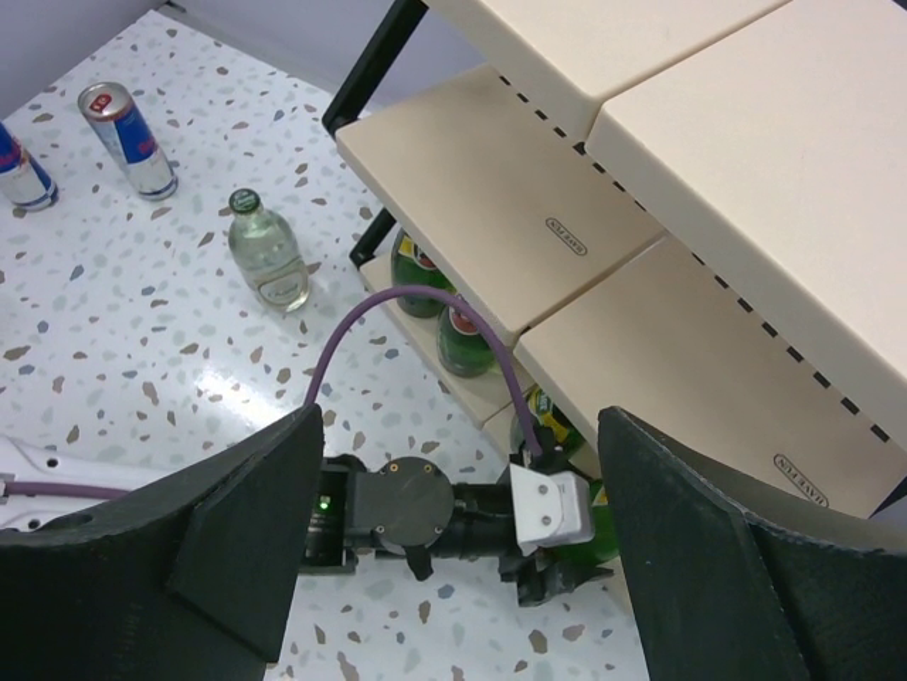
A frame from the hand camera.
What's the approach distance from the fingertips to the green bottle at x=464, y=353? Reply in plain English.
0.259m ahead.
